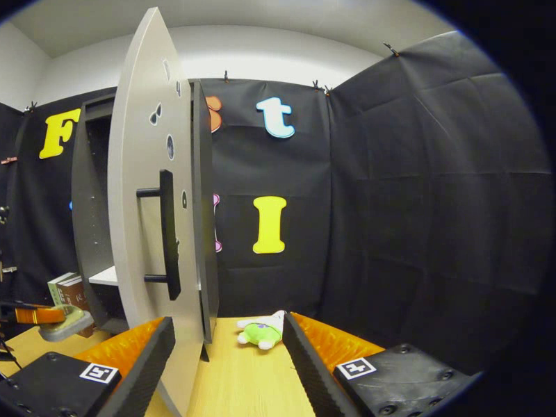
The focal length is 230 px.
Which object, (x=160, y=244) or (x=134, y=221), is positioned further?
(x=160, y=244)

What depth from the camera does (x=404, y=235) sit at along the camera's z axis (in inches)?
28.98

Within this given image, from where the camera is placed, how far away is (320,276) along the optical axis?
1.11 meters

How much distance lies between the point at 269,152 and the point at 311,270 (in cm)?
68.5

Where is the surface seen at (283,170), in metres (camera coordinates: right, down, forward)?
(0.032, -0.199, 1.030)

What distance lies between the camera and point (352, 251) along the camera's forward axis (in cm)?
97.1

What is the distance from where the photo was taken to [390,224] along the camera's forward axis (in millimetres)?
794

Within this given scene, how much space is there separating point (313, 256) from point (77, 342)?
43.95 inches

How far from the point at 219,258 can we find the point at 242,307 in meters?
0.31

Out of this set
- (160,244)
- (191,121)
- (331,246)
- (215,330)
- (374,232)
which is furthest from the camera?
(331,246)

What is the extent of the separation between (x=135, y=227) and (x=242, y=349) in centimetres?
66.8

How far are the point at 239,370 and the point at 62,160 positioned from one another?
1208 millimetres

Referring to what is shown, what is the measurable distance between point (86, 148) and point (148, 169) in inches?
17.30

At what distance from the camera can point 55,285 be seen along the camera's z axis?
39.8 centimetres

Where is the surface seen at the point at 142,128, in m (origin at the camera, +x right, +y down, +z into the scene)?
(-0.135, -0.099, 0.188)

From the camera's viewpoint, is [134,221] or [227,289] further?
[227,289]

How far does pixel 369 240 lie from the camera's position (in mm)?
887

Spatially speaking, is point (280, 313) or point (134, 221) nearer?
point (134, 221)

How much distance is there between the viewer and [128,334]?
0.09 metres

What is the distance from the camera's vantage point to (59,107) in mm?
602

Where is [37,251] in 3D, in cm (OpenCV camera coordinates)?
(-111.8, 23.3, 56.9)

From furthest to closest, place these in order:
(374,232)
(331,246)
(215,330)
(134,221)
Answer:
(331,246), (374,232), (215,330), (134,221)

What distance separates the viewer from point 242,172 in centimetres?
97.3
